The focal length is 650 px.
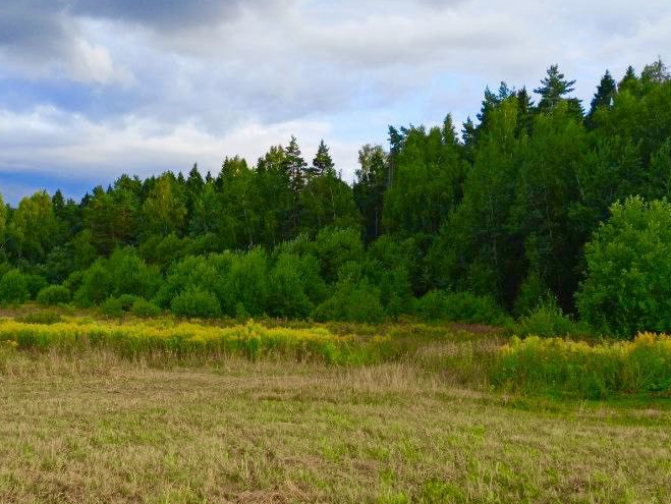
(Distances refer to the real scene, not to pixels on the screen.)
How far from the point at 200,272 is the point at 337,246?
1180 centimetres

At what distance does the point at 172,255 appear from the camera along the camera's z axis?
65.3 m

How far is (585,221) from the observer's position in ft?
151

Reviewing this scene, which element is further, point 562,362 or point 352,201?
point 352,201

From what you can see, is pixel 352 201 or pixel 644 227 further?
pixel 352 201

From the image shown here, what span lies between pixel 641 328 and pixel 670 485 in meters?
24.1

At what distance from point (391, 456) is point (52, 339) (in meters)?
14.5

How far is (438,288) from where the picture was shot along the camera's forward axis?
173ft

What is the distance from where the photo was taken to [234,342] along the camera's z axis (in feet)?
66.5

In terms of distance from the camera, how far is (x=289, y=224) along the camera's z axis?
68.4 m

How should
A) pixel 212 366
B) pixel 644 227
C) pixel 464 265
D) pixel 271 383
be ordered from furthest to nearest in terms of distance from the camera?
pixel 464 265 → pixel 644 227 → pixel 212 366 → pixel 271 383

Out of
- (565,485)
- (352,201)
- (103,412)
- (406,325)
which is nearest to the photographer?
(565,485)

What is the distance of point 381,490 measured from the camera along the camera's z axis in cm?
634

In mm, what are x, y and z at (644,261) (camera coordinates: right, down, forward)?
(12416, 510, 29546)

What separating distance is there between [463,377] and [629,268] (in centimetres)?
1557

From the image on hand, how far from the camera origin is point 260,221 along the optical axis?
6791 centimetres

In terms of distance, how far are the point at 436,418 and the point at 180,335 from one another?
1142cm

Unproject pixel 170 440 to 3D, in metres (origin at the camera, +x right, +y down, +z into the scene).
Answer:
(-2.15, 2.46, 8.07)

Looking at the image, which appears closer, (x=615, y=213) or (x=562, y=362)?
(x=562, y=362)

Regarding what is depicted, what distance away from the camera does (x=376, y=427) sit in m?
9.67

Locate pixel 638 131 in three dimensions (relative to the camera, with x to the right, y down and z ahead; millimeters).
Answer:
(20310, -8054, 49765)

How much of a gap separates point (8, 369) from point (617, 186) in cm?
3927

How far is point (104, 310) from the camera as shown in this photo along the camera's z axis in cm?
5168
